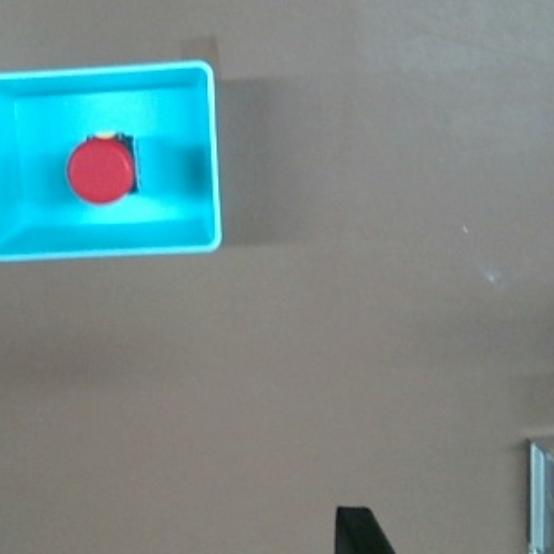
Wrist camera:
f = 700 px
> With the gripper camera view in mind, would the red disc be wider than 7 cm? Answer in JSON.
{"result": false}
> Using the tray at x=0, y=184 as the anchor, say whether the red disc is right or left of it in the image. Answer in JSON.
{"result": "right"}
